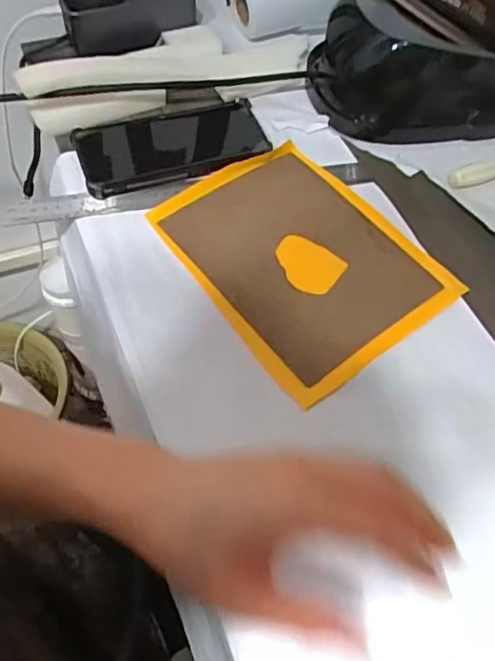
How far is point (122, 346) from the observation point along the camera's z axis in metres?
0.440

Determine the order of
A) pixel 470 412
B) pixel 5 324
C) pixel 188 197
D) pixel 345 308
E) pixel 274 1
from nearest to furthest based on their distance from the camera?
1. pixel 470 412
2. pixel 345 308
3. pixel 188 197
4. pixel 274 1
5. pixel 5 324

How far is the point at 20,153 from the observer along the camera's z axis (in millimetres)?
720

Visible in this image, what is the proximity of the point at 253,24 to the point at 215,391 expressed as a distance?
0.416m

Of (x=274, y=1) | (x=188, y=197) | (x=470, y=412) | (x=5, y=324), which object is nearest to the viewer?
(x=470, y=412)

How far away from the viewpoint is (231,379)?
0.411 meters

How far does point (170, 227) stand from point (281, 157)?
0.127 meters

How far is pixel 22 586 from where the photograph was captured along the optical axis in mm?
413

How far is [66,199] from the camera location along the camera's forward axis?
504 mm

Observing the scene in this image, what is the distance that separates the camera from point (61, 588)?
42.6 cm

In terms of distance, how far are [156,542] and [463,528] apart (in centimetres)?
20.2

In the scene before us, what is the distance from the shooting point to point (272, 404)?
403 mm

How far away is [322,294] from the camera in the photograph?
0.452m

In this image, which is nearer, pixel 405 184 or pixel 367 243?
pixel 367 243

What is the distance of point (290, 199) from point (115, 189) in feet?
0.489

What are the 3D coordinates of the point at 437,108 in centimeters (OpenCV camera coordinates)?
(19.1, -22.3, 57.3)

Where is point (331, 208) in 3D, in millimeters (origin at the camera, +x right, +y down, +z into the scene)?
(73, -105, 497)

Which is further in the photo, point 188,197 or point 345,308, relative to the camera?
point 188,197

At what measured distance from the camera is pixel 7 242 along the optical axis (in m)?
0.862

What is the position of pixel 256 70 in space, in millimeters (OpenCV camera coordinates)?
(9, -247, 552)

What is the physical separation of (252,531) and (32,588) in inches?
9.54

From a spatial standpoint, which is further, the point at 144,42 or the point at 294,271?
the point at 144,42

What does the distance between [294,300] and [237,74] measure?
251 millimetres
